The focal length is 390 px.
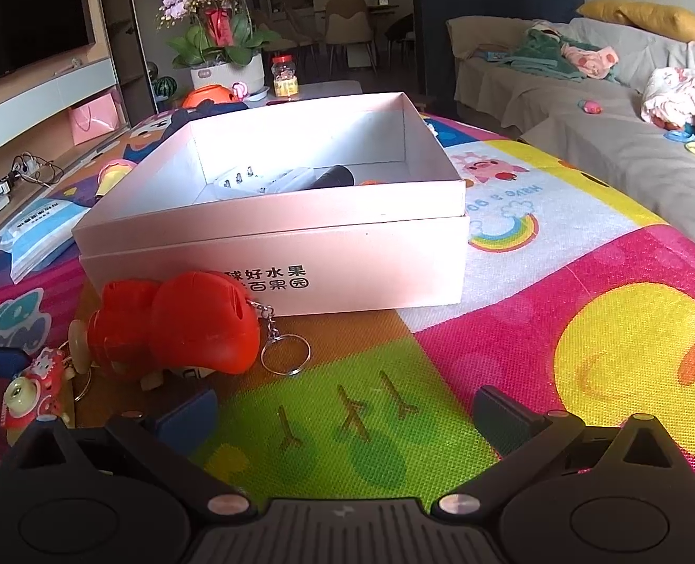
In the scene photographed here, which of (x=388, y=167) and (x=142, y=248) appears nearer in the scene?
(x=142, y=248)

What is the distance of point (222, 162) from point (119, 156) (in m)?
0.24

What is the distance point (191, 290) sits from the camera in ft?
0.52

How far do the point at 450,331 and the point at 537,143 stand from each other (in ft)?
2.93

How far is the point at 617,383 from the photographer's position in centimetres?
14.5

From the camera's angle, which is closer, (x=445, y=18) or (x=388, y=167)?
(x=388, y=167)

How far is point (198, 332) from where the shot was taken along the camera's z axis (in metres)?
0.15

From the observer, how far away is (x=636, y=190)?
0.54 m

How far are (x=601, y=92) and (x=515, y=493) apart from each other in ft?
4.46

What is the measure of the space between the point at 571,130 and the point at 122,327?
0.95m

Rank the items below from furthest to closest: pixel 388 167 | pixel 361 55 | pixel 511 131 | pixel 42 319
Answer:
pixel 361 55 → pixel 511 131 → pixel 388 167 → pixel 42 319

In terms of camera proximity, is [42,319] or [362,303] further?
[42,319]

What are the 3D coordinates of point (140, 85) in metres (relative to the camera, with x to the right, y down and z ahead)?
(-1.495, -1.446, 2.322)

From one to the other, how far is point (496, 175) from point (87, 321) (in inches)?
12.95

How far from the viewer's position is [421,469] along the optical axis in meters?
0.13

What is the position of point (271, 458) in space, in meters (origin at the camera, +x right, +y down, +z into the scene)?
(-0.030, 0.069, 0.141)

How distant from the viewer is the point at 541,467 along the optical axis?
0.06 m

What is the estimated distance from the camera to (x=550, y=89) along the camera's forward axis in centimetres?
96.6

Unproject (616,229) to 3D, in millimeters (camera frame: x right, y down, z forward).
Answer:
(185, -38, 224)

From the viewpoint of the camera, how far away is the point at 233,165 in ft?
1.11

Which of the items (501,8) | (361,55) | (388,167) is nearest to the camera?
(388,167)

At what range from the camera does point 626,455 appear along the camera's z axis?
6.3 centimetres

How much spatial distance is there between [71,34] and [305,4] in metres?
3.51
